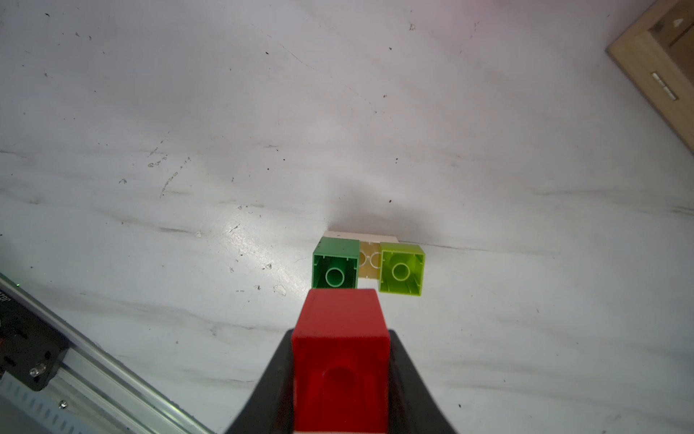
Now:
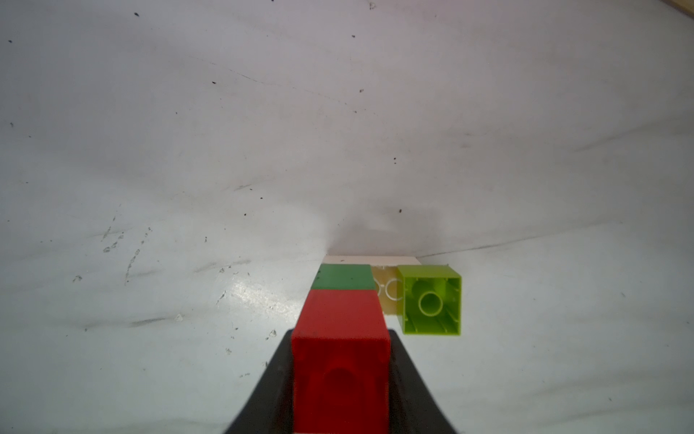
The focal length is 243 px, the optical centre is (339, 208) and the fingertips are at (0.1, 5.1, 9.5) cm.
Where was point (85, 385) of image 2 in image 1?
[113, 265]
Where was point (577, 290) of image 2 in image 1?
[505, 298]
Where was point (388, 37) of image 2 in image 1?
[417, 57]
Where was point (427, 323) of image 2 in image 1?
[397, 286]
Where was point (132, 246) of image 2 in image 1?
[172, 168]
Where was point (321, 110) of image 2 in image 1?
[348, 103]
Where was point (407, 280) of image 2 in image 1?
[385, 253]
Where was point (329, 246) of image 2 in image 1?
[328, 213]
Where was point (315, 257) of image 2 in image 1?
[315, 218]
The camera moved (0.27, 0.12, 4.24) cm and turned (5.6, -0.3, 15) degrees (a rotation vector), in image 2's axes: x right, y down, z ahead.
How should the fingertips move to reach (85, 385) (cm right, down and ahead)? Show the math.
In image 1: (113, 265)
Lens distortion: small
Corrected for the turn = (113, 265) rotated by (-5.6, 0.3, -15) degrees = (133, 349)
Shift in x = 133 - 85 = 48 px
Pixels from centre = 133 - 339 = -206 px
Depth = (focal length · move right - pixels from centre · move ahead) / shift = (243 · 0.27 - (-206) · 4.24) / 48 = (65.61 - (-873.44)) / 48 = 939.05 / 48 = 19.6 cm
Right of the camera ≈ -20.5 cm
Down from the camera ≈ 13.4 cm
Offset = (right, down, depth) - fingertips = (-20.5, 13.4, 19.6) - (0.1, 5.1, 9.5) = (-20.6, 8.3, 10.1) cm
If I closed now, would that point be between the fingertips? no
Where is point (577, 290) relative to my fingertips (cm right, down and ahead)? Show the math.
In image 1: (505, 298)
Lens distortion: small
Corrected for the turn = (505, 298) rotated by (-5.6, 0.3, -15) degrees = (534, 277)
Shift in x = 534 - 577 = -43 px
Pixels from centre = 534 - 339 = 195 px
Depth = (focal length · move right - pixels from centre · move ahead) / shift = (243 · 0.27 - 195 · 4.24) / (-43) = (65.61 - 826.8) / (-43) = -761.19 / (-43) = 17.7 cm
Right of the camera ≈ 17.4 cm
Down from the camera ≈ 5.6 cm
Offset = (right, down, depth) - fingertips = (17.4, 5.6, 17.7) - (0.1, 5.1, 9.5) = (17.3, 0.5, 8.2) cm
If I closed now, would that point be between the fingertips? no
